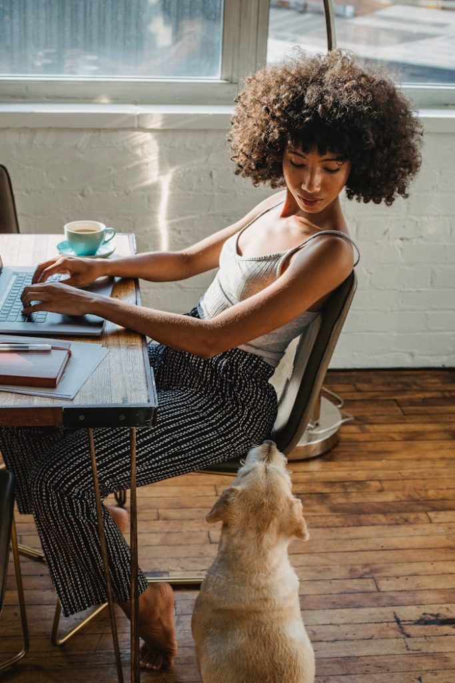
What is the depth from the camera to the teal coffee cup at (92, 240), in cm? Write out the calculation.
Edge pixels: (64, 233), (115, 233)
Actual span parallel to the image plane ≈ 12.1 cm
Apparent span = 115 - 64 = 51 px
Focal length ≈ 780 px
Depth = focal length * actual span / apparent span = 780 * 12.1 / 51 = 185.1 cm
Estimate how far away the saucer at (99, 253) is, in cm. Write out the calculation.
Edge pixels: (56, 249), (115, 249)
Actual span parallel to the image plane ≈ 14.4 cm
Apparent span = 115 - 56 = 59 px
Depth = focal length * actual span / apparent span = 780 * 14.4 / 59 = 190.4 cm
